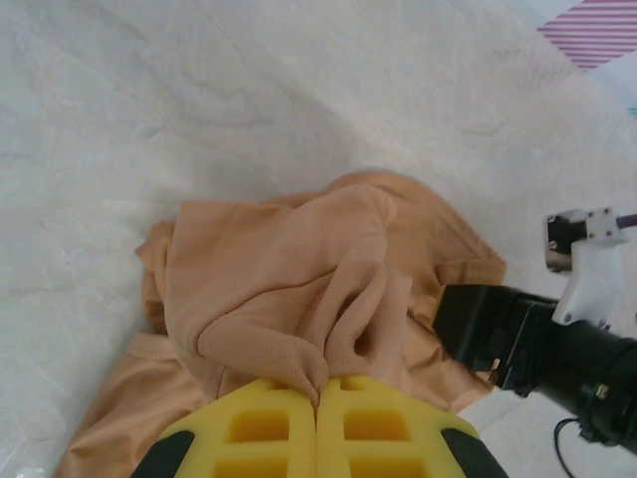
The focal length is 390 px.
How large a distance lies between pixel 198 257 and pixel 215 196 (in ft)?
0.16

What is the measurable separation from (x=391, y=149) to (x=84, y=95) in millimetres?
231

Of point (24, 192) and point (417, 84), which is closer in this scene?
point (24, 192)

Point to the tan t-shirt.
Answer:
(269, 280)

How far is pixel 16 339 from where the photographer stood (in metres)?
0.23

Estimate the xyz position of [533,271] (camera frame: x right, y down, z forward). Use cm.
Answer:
(22.8, 3.2, 39.9)

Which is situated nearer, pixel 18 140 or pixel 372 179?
pixel 18 140

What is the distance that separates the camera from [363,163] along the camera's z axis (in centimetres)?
32.3

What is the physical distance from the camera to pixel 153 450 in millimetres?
58

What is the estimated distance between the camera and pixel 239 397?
0.242 ft

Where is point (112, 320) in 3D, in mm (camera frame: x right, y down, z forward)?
(-128, 51, 249)

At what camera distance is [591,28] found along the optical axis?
0.39 meters

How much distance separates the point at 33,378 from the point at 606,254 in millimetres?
364

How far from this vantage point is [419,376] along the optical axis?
320 millimetres

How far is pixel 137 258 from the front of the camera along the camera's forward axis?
0.838 ft

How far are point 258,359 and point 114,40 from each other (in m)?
0.26

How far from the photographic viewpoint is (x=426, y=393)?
1.055 feet

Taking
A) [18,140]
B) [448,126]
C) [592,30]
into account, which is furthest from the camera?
[592,30]
